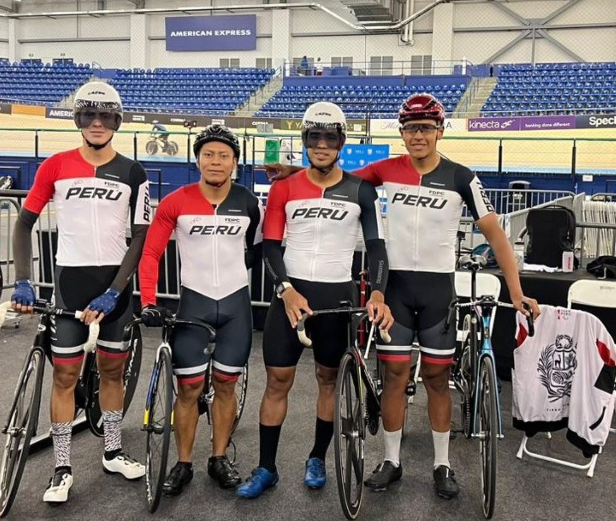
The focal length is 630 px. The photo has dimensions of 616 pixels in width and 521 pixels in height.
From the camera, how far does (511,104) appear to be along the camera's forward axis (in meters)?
17.7

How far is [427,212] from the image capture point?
2.92 m

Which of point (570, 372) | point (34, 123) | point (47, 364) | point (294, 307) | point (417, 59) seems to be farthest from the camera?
point (417, 59)

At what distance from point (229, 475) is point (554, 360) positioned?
1820 mm

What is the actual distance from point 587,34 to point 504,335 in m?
19.5

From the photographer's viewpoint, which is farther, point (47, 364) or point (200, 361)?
point (47, 364)

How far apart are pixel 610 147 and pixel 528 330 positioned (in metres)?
11.9

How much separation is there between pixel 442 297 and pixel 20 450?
200 cm

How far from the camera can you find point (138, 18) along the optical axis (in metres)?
25.2

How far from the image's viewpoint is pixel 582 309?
458 cm

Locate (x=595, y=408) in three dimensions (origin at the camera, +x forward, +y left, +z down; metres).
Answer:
(3.27, -1.49, 0.76)

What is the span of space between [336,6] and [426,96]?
22.4 meters

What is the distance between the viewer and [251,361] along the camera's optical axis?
16.7 ft

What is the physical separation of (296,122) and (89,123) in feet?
44.6

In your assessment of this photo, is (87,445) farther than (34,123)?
No

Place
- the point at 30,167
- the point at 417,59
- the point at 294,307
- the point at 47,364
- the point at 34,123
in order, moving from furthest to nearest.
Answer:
the point at 417,59 → the point at 34,123 → the point at 30,167 → the point at 47,364 → the point at 294,307

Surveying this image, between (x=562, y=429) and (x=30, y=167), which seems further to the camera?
(x=30, y=167)

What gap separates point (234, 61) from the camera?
81.9 feet

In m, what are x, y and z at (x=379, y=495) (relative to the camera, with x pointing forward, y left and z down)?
(3.00, -0.34, 1.11)

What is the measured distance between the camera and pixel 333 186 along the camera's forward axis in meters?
2.87

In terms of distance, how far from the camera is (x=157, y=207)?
2.89 m

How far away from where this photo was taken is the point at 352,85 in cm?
2009

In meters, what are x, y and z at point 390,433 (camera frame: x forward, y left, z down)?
(3.07, -0.40, 0.84)
